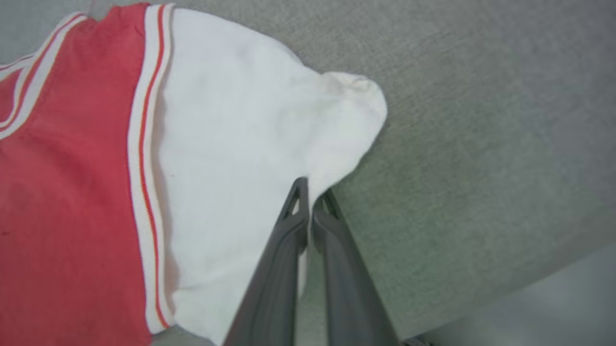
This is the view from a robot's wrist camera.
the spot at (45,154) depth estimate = 5.2 inches
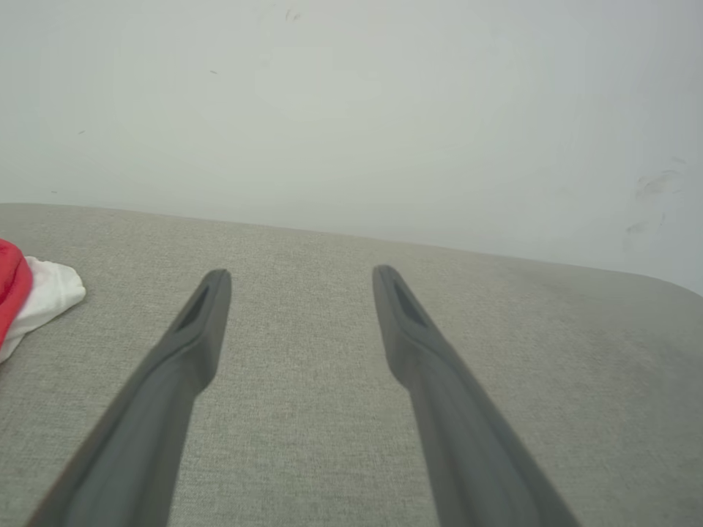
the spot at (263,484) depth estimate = 7.6 inches
